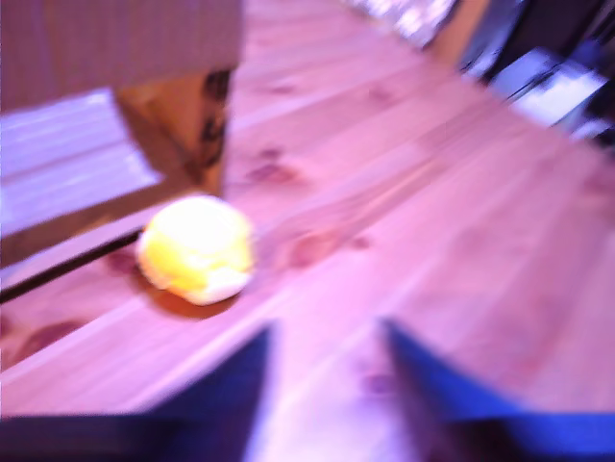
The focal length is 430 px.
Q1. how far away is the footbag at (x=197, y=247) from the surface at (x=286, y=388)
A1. The 3D distance between the surface at (x=286, y=388) and the footbag at (x=197, y=247) comes to 82 mm.

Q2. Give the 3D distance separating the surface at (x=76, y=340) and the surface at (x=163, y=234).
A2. The 3D distance between the surface at (x=76, y=340) and the surface at (x=163, y=234) comes to 65 mm.

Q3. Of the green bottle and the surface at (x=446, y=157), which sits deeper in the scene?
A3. I can't see the green bottle here.

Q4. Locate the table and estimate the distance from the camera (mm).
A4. (x=433, y=212), 340 mm

